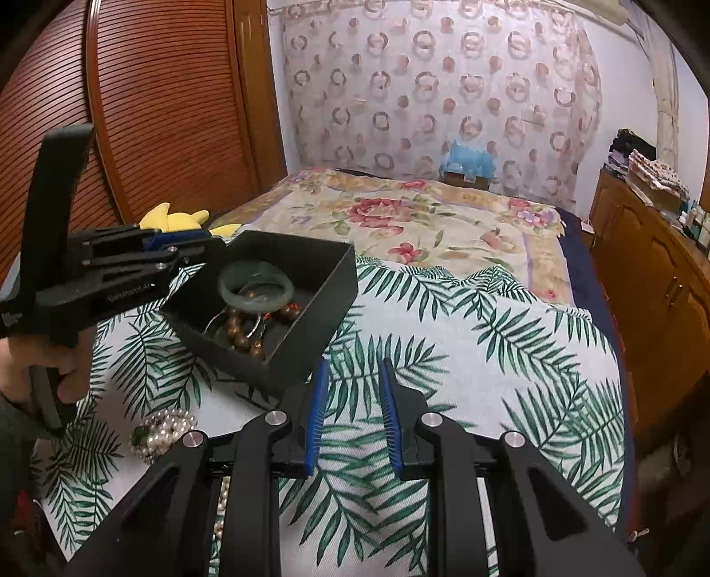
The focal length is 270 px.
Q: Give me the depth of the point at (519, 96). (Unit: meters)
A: 1.137 meters.
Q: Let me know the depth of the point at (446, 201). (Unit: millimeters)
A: 1081 millimeters.
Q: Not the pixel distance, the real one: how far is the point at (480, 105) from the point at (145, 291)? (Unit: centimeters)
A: 199.2 centimeters.
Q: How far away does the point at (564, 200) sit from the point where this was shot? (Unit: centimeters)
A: 139.8 centimeters.
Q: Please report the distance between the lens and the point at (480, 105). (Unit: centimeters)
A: 131.9 centimeters.
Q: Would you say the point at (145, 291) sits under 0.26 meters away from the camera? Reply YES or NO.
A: YES.
